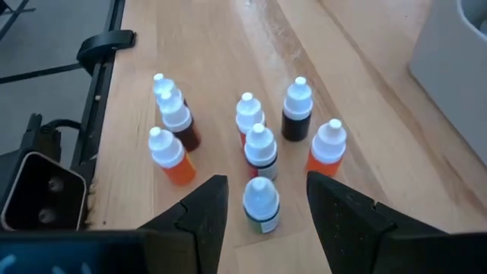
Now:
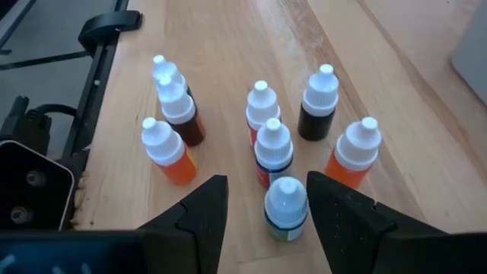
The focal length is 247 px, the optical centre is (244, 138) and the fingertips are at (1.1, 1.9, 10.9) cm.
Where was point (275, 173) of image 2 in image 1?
[263, 169]
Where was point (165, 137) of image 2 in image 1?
[168, 143]
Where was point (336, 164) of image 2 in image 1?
[313, 159]
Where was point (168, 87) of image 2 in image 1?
[168, 100]
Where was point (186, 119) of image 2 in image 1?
[184, 126]
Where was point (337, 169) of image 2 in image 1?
[314, 163]
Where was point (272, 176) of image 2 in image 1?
[261, 172]
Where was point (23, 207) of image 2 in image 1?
[47, 210]
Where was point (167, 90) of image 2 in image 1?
[168, 103]
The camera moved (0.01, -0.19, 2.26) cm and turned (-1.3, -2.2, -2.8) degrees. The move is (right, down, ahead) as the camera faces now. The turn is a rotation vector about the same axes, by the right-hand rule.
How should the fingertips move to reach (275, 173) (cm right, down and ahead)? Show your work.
Same point in image 1: (263, 169)
Lens distortion: small, but the shift is too small to rely on once the turn is undone
Estimated depth ≈ 11.7 cm
Right of the camera = (x − centre x) × depth ÷ focal length = (275 − 244) × 11.7 ÷ 247 = 1.5 cm
Down from the camera = (y − centre y) × depth ÷ focal length = (173 − 138) × 11.7 ÷ 247 = 1.7 cm
Offset = (right, down, depth) − fingertips = (1.5, 1.7, 11.7) − (1.1, 1.9, 10.9) = (0.4, -0.2, 0.8) cm
Between the fingers? maybe
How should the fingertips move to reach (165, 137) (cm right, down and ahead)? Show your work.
Same point in image 1: (168, 143)
Lens distortion: small
With the camera's turn undone = (168, 143) rotated by (1.3, 2.2, 2.8) degrees = (178, 134)
Disparity in x = 178 − 165 = 13 px
Pixels from centre = 178 − 244 = -66 px
Depth = (focal length × move right − pixels from centre × move ahead) ÷ disparity = (247 × 0.01 − (-66) × 2.26) ÷ 13 = (2.47 − (-149.16)) ÷ 13 = 151.63 ÷ 13 = 11.7 cm
Right of the camera = (x − centre x) × depth ÷ focal length = (165 − 244) × 11.7 ÷ 247 = -3.7 cm
Down from the camera = (y − centre y) × depth ÷ focal length = (137 − 138) × 11.7 ÷ 247 = 0.0 cm
Offset = (right, down, depth) − fingertips = (-3.7, 0.0, 11.7) − (1.1, 1.9, 10.9) = (-4.8, -1.9, 0.8) cm
Between the fingers? maybe
